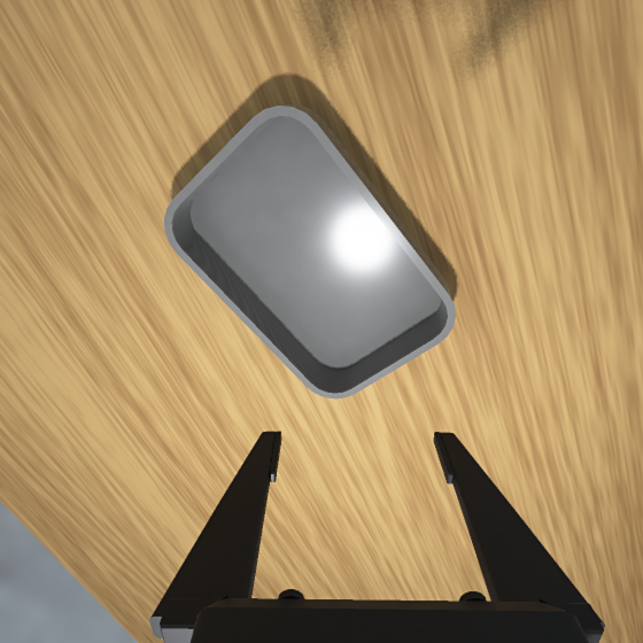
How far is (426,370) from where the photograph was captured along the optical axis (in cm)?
43.0

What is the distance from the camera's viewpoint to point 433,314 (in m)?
0.398

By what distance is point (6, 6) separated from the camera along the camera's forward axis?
329 millimetres

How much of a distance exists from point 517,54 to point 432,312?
204mm

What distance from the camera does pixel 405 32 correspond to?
30.7 cm

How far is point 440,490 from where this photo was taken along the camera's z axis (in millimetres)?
500

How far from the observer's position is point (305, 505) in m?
0.538

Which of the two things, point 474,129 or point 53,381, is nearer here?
point 474,129

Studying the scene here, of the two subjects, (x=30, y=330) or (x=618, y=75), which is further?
(x=30, y=330)

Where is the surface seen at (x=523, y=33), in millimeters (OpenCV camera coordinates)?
(137, -196, 299)

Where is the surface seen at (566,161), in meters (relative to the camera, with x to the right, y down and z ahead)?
(0.185, -0.121, 0.331)

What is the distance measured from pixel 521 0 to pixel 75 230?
0.400 meters

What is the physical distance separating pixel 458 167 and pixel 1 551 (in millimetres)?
2234

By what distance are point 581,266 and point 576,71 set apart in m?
0.147

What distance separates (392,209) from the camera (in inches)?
14.30

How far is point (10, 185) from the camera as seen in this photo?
39.4 centimetres
